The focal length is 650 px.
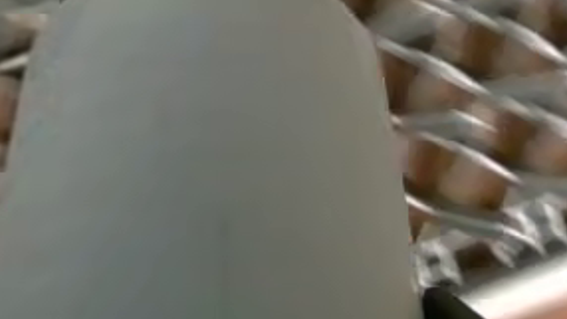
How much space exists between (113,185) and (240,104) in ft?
0.063

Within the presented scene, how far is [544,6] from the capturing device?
1.301 feet

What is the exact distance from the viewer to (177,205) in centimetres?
7.5

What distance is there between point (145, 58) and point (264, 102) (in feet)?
0.056

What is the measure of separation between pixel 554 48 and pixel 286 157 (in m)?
0.358

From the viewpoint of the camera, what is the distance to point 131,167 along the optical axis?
0.256 feet

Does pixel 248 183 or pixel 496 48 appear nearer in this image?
pixel 248 183

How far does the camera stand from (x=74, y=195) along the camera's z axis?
78mm

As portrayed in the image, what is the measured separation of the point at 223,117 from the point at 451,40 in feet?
1.074

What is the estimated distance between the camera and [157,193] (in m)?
0.076

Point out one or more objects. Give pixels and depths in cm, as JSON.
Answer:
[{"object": "light-blue cup", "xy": [197, 117], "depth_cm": 8.1}]

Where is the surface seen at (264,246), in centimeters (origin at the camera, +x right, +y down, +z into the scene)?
(-0.2, 1.0, 7.5)

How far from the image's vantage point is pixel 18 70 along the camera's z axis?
13.03 inches

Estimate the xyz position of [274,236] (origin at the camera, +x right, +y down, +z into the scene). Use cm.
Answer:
(-0.1, 0.9, 7.6)

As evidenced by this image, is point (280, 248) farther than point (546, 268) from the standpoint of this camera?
No

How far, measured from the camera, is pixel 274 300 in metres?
0.073

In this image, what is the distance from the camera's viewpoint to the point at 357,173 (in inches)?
3.52

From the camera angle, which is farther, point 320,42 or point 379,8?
point 379,8
